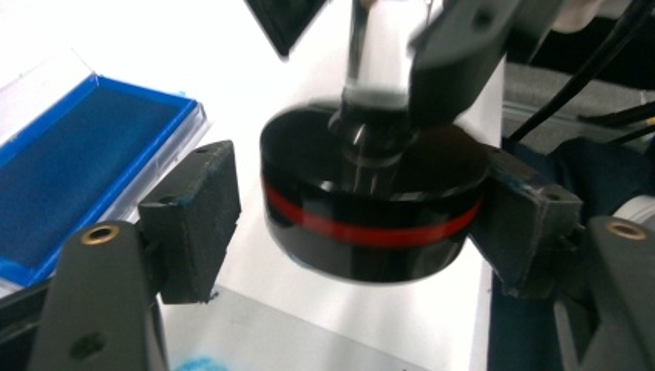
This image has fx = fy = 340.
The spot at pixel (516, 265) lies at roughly 0.07 meters from the camera.
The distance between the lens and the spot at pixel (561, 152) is 0.32 meters.
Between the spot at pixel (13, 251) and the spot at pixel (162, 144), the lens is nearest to the spot at pixel (13, 251).
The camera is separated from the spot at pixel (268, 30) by 0.07 meters.
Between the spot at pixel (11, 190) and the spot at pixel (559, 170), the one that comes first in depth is the spot at pixel (11, 190).
